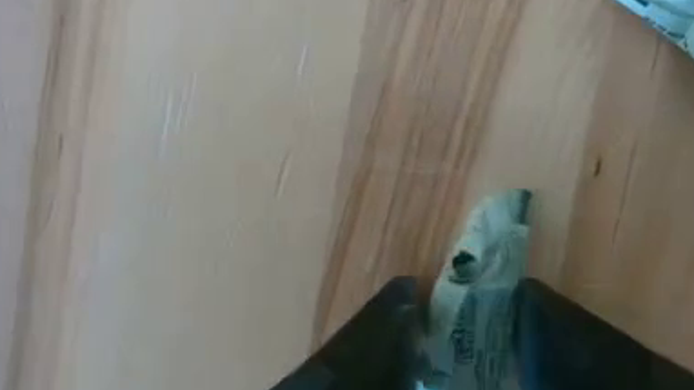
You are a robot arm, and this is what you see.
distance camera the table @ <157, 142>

Roughly 11.0 centimetres from the viewpoint.

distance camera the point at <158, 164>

Roughly 11.0 centimetres from the viewpoint.

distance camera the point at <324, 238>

Roughly 10.7 centimetres from the viewpoint.

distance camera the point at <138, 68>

Roughly 11.0 centimetres from the viewpoint.

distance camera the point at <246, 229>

Roughly 10.9 centimetres from the viewpoint.

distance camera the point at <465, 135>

Roughly 10.3 centimetres from the viewpoint.

